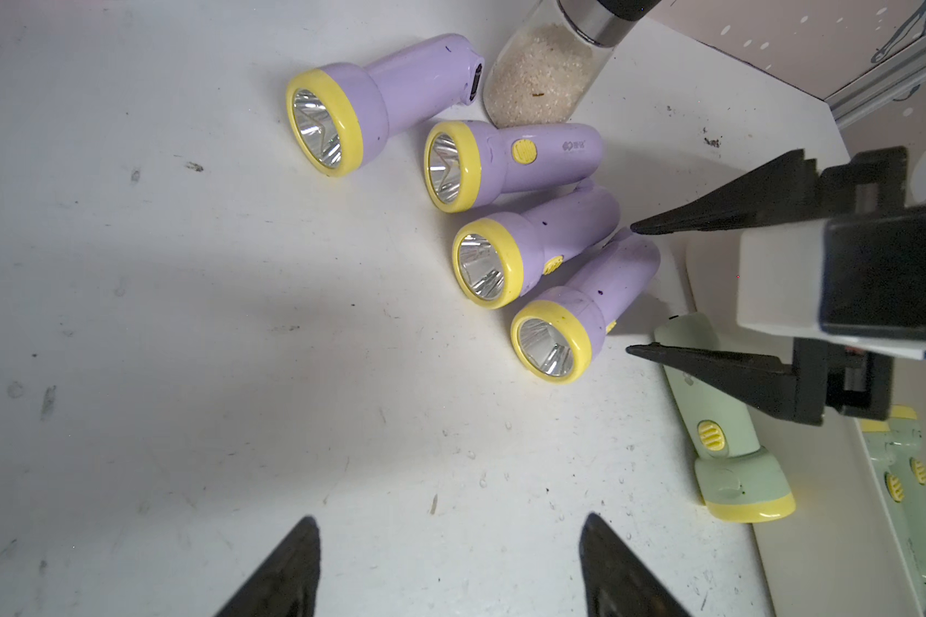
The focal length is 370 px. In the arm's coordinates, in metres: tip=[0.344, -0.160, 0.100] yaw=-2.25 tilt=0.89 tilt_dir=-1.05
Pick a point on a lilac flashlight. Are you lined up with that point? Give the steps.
Lilac flashlight: pixel (349, 105)
Going straight down, the gripper lands at: (371, 499)
Offset right in the picture ≈ -0.031 m
Offset up in the picture ≈ 0.160 m
Picture right, in the arm's axes = (cos(yaw), sin(yaw)) = (cos(-2.25), sin(-2.25)) = (-0.628, -0.778)
Picture up, in the arm's axes = (-sin(yaw), cos(yaw)) = (0.778, -0.628)
Move = offset right · picture right + offset up · picture up = -0.031 · (-0.628, -0.778) + 0.160 · (0.778, -0.628) = (0.144, -0.076) m
Goal = tip + move = (0.344, -0.160) + (0.144, -0.076) = (0.488, -0.236) m
Distance to move = √(0.144² + (-0.076)²) = 0.163 m
Lined up (within 0.02 m)? 0.163 ≥ 0.02, so no
